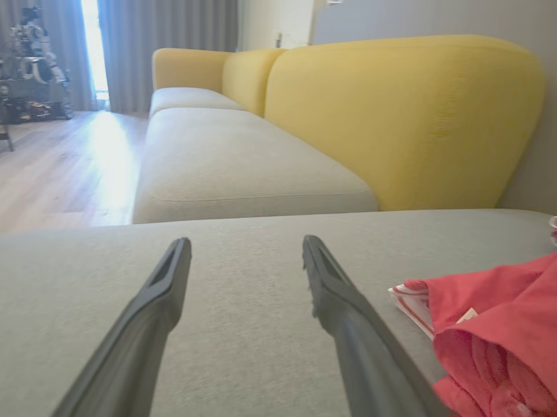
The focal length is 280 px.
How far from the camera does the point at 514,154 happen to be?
0.72 meters

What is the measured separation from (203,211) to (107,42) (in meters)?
3.40

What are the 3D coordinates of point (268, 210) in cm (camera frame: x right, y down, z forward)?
(-2.2, 0.4, 59.4)

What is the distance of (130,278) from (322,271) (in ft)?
0.80

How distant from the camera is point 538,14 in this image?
69.7 cm

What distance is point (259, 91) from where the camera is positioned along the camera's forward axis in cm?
165.0

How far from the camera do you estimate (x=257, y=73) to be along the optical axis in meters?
1.66

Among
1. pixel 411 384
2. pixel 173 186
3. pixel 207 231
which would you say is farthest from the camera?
pixel 173 186

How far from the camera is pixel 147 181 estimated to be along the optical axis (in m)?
0.60

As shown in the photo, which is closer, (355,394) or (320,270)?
(355,394)

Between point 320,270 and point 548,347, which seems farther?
point 548,347

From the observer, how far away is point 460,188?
0.71m

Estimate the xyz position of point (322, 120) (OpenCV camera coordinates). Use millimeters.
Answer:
(148, -303, 1017)

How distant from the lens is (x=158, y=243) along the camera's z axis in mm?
332

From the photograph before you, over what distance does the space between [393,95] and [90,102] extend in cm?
343.7

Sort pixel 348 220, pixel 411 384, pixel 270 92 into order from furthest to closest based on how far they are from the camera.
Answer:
1. pixel 270 92
2. pixel 348 220
3. pixel 411 384

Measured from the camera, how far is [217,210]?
55.7cm

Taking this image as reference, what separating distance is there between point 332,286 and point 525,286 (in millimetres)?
264

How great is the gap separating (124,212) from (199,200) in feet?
2.52

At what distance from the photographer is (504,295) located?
0.829 ft

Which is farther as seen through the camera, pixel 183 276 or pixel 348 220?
pixel 348 220

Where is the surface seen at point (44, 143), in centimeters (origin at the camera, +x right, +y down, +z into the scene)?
(-165.5, -47.2, 182.7)

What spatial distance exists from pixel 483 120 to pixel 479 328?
593 millimetres
